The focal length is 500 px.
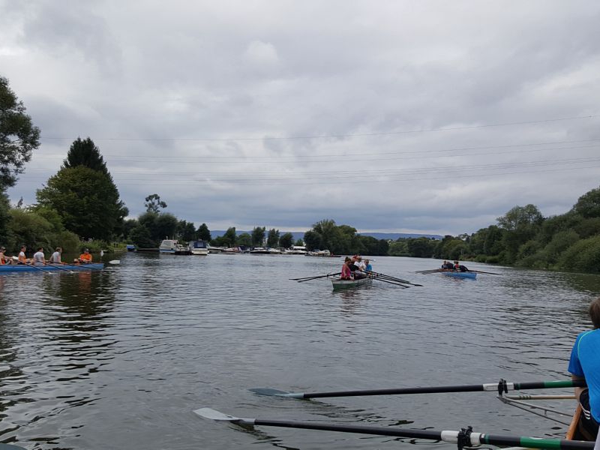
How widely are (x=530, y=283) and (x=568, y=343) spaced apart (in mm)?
28377

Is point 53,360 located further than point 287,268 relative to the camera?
No

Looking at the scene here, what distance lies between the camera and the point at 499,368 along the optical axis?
1031 cm

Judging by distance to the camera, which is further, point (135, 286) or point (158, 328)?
point (135, 286)

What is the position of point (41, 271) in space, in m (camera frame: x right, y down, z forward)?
(-15.94, 2.91, 31.64)

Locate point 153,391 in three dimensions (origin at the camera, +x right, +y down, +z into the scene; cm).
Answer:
(-243, 277, 843)

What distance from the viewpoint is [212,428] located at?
6.92m

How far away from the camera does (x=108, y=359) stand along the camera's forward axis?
10326 mm

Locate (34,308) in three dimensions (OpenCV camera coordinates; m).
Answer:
(-8.63, 2.73, 16.70)

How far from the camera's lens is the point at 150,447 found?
20.5 feet

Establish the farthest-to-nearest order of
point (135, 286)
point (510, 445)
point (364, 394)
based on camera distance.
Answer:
1. point (135, 286)
2. point (364, 394)
3. point (510, 445)

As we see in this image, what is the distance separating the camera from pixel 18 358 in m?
10.1

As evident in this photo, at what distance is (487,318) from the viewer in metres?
17.9

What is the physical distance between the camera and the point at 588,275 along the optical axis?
5348 centimetres

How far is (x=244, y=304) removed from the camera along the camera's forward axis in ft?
66.2

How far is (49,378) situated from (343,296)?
55.4 feet

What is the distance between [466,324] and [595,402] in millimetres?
12706

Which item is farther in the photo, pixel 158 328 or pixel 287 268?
pixel 287 268

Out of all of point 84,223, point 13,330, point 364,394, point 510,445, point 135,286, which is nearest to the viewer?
point 510,445

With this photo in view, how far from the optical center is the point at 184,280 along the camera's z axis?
31.8 metres

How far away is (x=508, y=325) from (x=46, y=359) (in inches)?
528

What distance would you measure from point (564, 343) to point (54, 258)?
30.6 metres

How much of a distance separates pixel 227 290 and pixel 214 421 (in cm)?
1888
